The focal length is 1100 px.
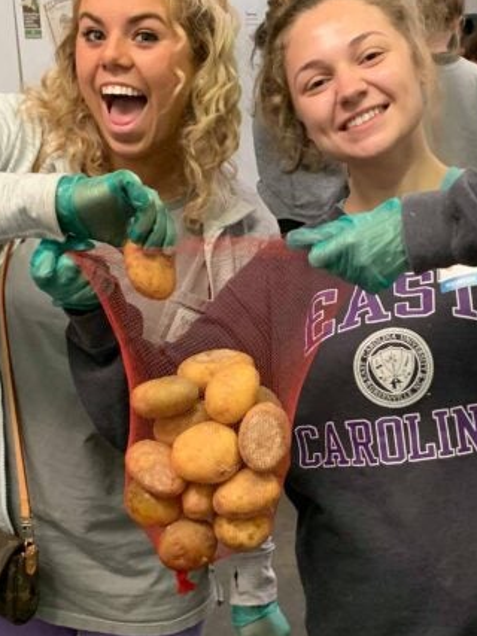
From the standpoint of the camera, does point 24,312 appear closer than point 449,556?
No

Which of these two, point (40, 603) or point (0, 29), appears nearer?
point (40, 603)

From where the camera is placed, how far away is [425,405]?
108 cm

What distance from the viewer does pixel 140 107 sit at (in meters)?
1.30

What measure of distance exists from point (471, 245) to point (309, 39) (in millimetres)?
354

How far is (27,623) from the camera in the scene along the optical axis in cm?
140

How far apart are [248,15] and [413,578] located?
19.2 feet

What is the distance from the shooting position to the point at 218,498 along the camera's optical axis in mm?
1106

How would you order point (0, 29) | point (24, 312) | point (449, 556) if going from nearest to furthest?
point (449, 556), point (24, 312), point (0, 29)

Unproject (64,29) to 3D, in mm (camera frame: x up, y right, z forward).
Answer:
(347, -207, 1387)

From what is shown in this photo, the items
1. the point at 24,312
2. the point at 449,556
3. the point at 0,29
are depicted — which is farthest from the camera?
the point at 0,29

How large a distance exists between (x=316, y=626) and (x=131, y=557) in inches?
10.5

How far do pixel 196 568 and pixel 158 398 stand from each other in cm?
21

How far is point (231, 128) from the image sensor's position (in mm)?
1338

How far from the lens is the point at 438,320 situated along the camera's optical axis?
3.55 feet

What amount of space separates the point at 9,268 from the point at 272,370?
346 millimetres

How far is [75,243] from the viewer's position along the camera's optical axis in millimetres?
1077

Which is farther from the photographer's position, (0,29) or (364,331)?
(0,29)

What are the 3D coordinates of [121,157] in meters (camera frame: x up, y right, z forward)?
(0.19, -0.13, 1.32)

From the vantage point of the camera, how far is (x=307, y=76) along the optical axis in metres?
1.18

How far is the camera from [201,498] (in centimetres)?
113

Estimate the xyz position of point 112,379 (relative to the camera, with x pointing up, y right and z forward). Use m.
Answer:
(-0.07, -0.13, 1.18)

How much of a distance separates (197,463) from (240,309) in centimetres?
18
